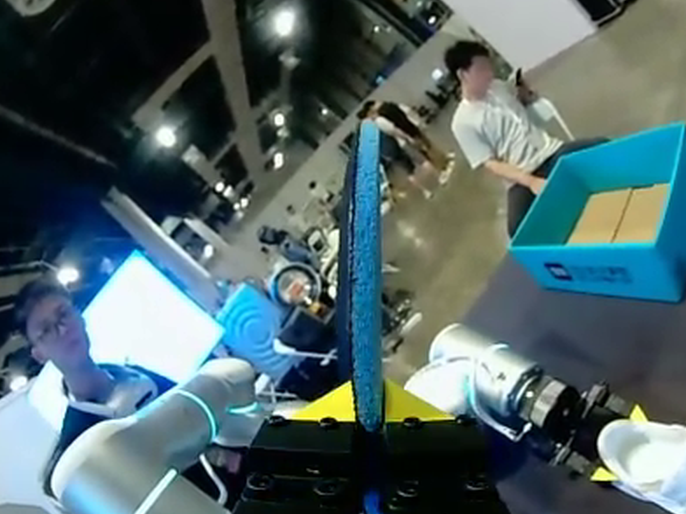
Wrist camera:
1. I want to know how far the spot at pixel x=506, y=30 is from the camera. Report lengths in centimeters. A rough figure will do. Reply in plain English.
Measured from the camera, the spot at pixel x=506, y=30 is 481 centimeters away.
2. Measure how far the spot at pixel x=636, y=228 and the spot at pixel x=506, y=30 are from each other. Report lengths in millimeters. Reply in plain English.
The distance separating the spot at pixel x=636, y=228 and the spot at pixel x=506, y=30 is roughly 5981 millimeters.
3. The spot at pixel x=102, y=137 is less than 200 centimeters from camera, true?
Nope
